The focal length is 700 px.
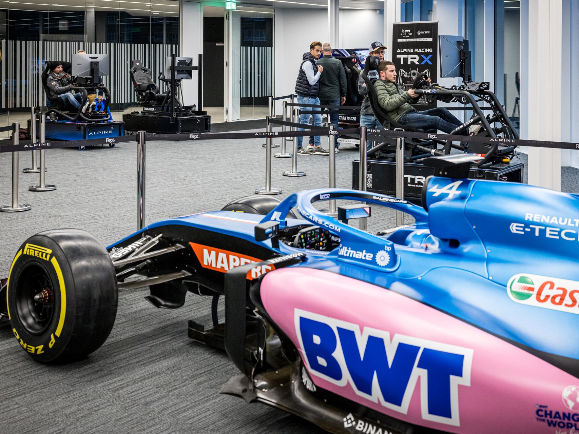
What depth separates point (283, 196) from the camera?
734 cm

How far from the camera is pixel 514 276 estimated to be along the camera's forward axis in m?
2.17

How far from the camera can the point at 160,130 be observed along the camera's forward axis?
13.2 m

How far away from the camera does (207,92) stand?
19166mm

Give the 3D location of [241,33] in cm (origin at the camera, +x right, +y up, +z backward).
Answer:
(-122, 471, -1795)

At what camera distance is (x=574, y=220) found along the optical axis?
2.20 metres

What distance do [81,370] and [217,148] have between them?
30.9 ft

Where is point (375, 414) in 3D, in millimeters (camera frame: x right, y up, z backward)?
(278, -640, -2267)

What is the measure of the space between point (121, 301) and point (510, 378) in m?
2.62

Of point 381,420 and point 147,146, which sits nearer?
point 381,420

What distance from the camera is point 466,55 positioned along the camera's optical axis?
9529 millimetres

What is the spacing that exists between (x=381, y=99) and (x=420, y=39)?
108 inches

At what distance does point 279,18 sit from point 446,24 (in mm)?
6611

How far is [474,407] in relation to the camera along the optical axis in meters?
2.00

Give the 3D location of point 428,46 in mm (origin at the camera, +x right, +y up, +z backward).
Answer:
(1960, 2401, -9839)

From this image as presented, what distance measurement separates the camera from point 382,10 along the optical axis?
20.7 metres

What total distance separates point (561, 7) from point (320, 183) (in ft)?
10.4

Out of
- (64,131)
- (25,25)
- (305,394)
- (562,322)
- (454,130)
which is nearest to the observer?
(562,322)

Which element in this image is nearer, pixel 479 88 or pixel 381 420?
pixel 381 420

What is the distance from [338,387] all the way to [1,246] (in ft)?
12.1

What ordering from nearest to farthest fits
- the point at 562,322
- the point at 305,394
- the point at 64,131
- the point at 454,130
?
1. the point at 562,322
2. the point at 305,394
3. the point at 454,130
4. the point at 64,131

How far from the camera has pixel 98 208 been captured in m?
6.71

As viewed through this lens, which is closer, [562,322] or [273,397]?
[562,322]
